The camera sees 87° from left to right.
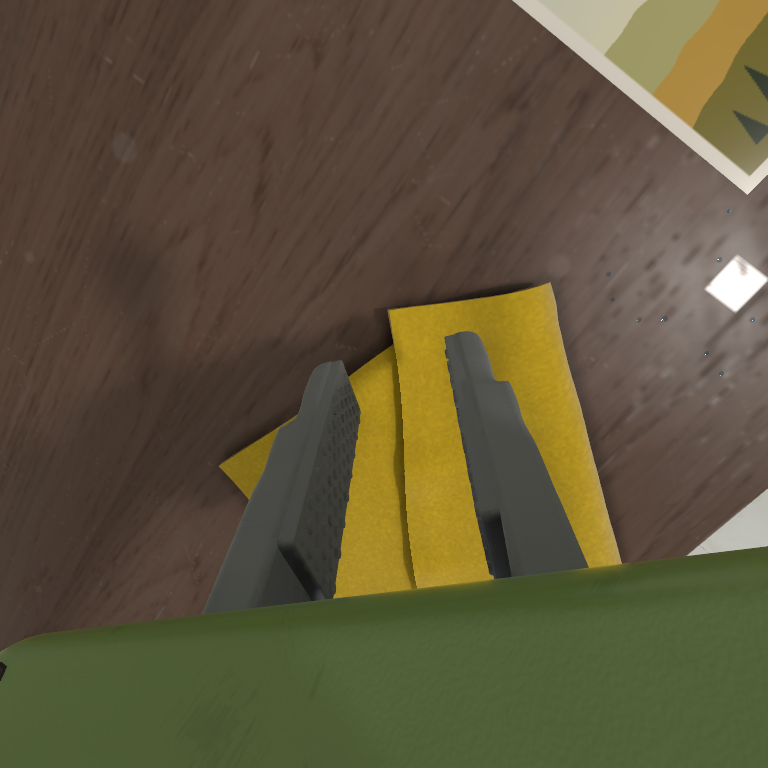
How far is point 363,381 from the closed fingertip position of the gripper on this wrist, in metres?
0.053

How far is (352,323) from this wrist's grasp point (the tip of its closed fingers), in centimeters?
5.7

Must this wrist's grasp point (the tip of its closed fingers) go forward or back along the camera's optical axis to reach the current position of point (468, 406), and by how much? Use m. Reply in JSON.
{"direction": "back", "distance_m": 0.053}

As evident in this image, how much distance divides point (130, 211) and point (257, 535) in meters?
0.195

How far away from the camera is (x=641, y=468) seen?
19.1 cm

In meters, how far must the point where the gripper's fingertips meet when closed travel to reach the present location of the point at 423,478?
0.075

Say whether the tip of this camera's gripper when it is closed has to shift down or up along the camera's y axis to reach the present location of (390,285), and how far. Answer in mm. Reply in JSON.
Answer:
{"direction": "up", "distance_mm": 36}

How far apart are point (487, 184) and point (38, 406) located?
271 mm

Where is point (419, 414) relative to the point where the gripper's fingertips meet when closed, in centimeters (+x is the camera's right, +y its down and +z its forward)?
(1.1, 2.4, 4.4)

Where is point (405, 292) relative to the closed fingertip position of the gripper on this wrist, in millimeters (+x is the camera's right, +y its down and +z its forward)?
(4, -33, 42)

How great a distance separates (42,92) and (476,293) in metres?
0.225

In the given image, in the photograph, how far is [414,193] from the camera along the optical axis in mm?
177

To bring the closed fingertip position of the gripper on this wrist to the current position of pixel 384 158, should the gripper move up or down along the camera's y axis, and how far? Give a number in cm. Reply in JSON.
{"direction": "up", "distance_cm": 8.8}

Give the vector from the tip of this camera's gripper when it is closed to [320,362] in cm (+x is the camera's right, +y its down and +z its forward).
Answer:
(-3.8, -0.1, 5.7)

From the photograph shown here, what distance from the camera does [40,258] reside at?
0.212 m

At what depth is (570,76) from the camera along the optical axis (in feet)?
0.519

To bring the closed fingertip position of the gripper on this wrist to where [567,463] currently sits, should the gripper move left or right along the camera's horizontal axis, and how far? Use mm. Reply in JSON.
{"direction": "right", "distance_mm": 74}

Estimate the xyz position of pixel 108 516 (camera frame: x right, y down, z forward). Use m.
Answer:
(-0.168, 0.081, 0.247)

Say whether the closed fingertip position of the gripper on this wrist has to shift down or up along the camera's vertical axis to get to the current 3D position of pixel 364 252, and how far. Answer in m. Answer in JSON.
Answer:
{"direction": "up", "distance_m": 0.051}

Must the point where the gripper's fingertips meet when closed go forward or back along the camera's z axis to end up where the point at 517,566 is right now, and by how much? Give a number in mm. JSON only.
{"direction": "back", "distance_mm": 88}
